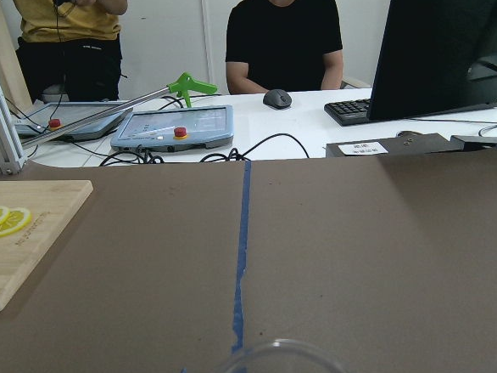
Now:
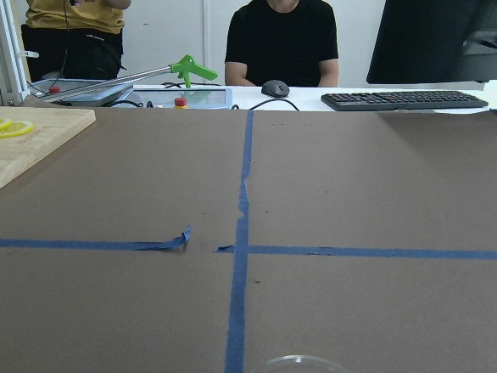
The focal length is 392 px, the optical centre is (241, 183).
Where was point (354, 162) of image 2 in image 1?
[351, 243]
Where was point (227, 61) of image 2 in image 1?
[228, 61]
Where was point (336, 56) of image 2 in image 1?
[340, 47]
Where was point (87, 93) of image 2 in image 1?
[87, 125]
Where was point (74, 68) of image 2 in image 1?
[74, 82]
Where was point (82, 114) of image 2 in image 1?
[79, 189]
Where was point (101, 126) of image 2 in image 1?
[99, 196]
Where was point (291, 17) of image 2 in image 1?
[291, 10]
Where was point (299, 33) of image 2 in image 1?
[301, 26]
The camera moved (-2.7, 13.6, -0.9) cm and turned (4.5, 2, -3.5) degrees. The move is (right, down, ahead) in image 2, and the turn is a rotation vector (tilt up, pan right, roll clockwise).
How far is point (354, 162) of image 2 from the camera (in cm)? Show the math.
Match in image 1: (351, 243)
Lens distortion: small
With the camera's turn undone = (351, 243) rotated by (-4.5, -2, 3.5) degrees = (333, 281)
Parallax in y = 281 - 162 = 119 px
Pixels from centre = 281 - 183 = 98 px
Depth = (focal length * move down - pixels from centre * move ahead) / parallax = (392 * 13.6 - 98 * (-0.9)) / 119 = (5331.2 - (-88.2)) / 119 = 5419.4 / 119 = 45.5 cm
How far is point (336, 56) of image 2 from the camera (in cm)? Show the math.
Match in image 1: (340, 47)
Lens distortion: small
With the camera's turn undone = (340, 47) rotated by (-4.5, -2, 3.5) degrees = (330, 87)
Parallax in y = 87 - 56 = 31 px
Pixels from centre = 87 - 183 = -96 px
Depth = (focal length * move down - pixels from centre * move ahead) / parallax = (392 * 13.6 - (-96) * (-0.9)) / 31 = (5331.2 - 86.4) / 31 = 5244.8 / 31 = 169.2 cm
